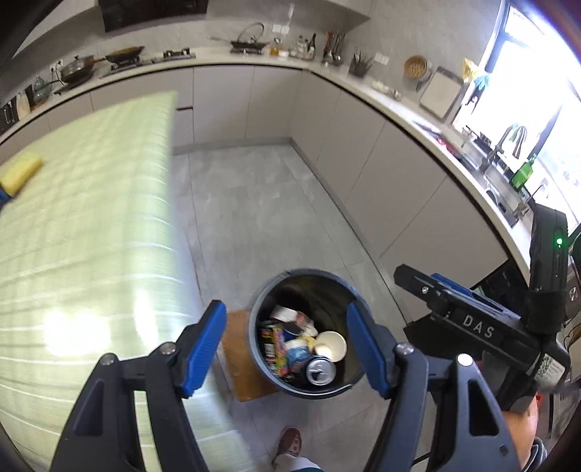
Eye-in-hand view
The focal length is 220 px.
- the colourful tin seen at (272, 345) depth (from camera) (centimetres): 47
- closer to viewer the dark round trash bin seen at (305, 273) vs the brown mat seen at (243, 363): dark round trash bin
- the white paper cup seen at (331, 345) observed depth (centimetres): 47
- range to the spot at pixel (303, 226) (centimetres): 142
- further back: the spot at pixel (465, 293) or the spot at pixel (227, 137): spot at pixel (227, 137)
- viewer distance to the spot at pixel (147, 262) (centimetres): 17
- foreground pick, the spot at pixel (338, 314) vs the spot at pixel (275, 207): spot at pixel (338, 314)
- the spot at pixel (183, 314) z-depth (centimetres): 17
